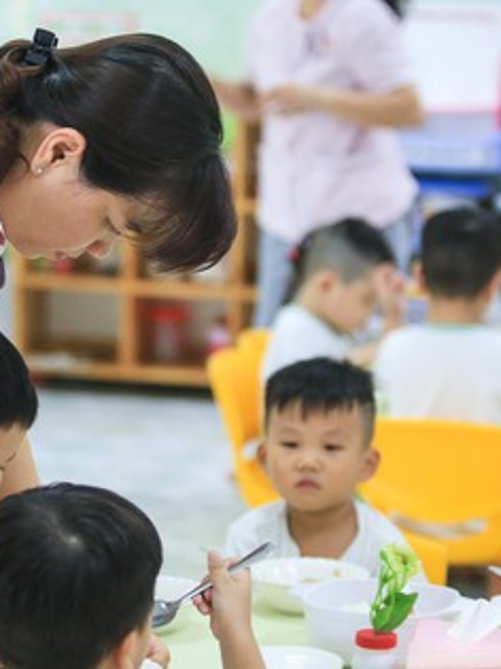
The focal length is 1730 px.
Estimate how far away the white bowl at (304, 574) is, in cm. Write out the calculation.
Opposite edges: (252, 578), (369, 578)
True span across the line of sight ≈ 16.4 cm
Span in the image = 369 − 252 = 117 px
Distance from the camera = focal length × true span / span in the image = 1730 × 16.4 / 117 = 242.5 cm
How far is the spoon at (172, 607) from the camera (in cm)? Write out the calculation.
Opposite edges: (151, 625), (270, 542)
True span across the line of sight ≈ 18.0 cm
Span in the image = √((270 − 151)² + (625 − 542)²) = 145 px
Distance from the camera = focal length × true span / span in the image = 1730 × 18.0 / 145 = 214.8 cm
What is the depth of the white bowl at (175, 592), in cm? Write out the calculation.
Opposite edges: (172, 575), (172, 632)
True span across the line of sight ≈ 7.5 cm
Span in the image = 632 − 575 = 57 px
Distance from the camera = focal length × true span / span in the image = 1730 × 7.5 / 57 = 227.6 cm
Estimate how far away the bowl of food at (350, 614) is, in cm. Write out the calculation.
Opposite edges: (306, 630), (459, 594)
True span across the line of sight ≈ 19.5 cm
Span in the image = √((459 − 306)² + (630 − 594)²) = 157 px
Distance from the camera = focal length × true span / span in the image = 1730 × 19.5 / 157 = 214.9 cm
